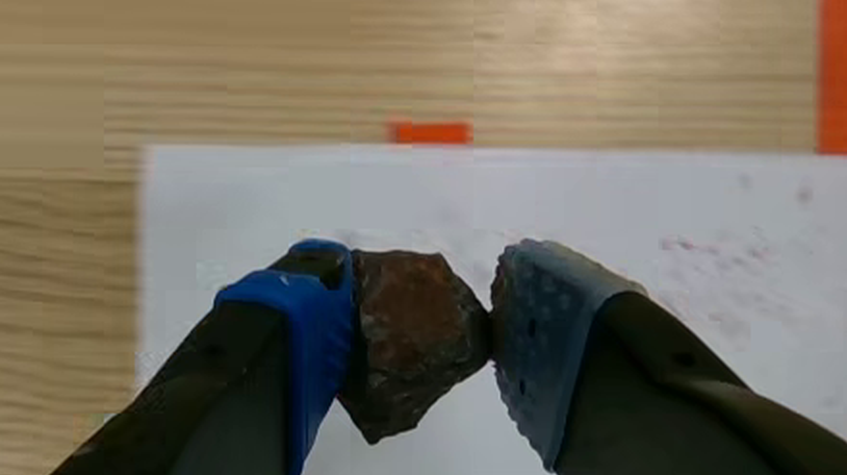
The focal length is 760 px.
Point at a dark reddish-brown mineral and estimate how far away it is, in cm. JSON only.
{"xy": [403, 356], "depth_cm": 12.5}
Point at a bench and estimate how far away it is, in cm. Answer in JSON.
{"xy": [25, 50], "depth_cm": 18.9}
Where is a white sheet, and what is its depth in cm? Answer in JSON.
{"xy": [736, 210], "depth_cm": 18.0}
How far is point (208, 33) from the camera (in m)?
0.187
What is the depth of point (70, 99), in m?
0.189
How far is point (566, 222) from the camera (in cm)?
18.2
